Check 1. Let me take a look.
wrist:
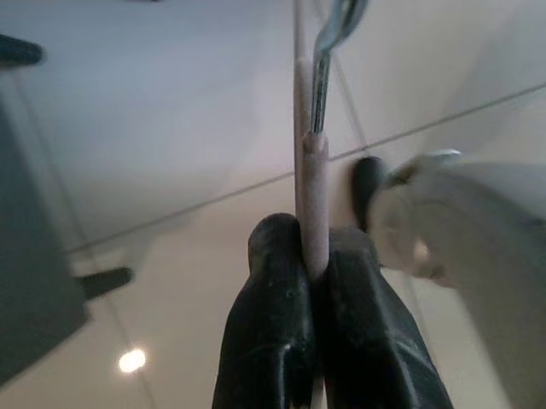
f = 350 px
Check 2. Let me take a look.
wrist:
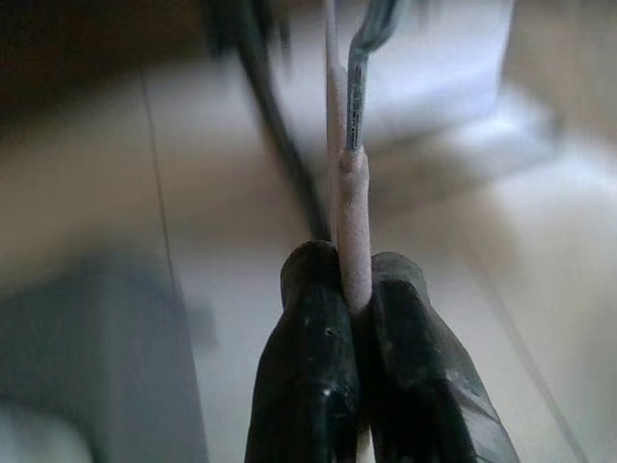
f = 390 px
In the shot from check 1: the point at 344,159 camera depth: 605 millimeters
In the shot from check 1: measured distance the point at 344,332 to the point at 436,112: 613 millimeters
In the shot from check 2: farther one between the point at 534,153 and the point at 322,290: The point at 534,153
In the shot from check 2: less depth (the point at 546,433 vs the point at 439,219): The point at 546,433
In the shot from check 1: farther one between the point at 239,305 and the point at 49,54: The point at 49,54
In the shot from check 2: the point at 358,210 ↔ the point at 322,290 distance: 16 millimeters
